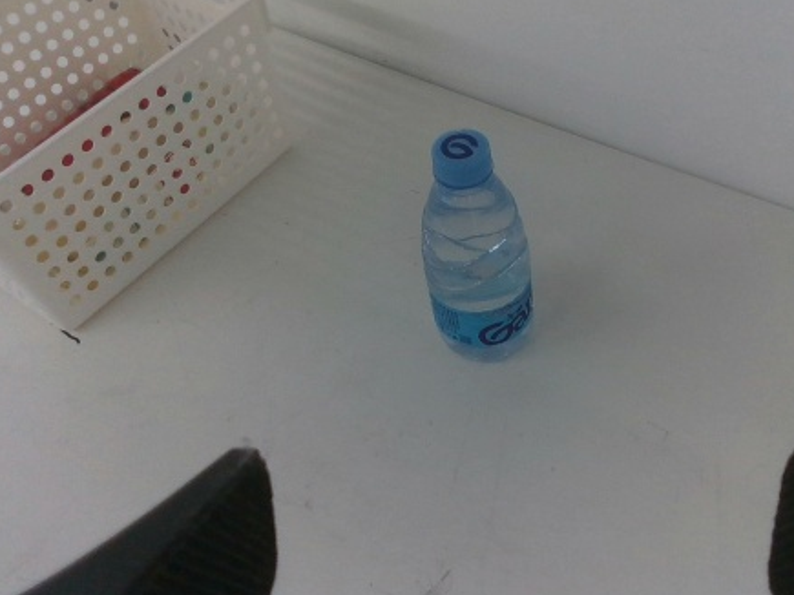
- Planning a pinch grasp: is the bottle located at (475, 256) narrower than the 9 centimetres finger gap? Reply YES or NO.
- YES
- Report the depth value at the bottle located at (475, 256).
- 46.8 centimetres
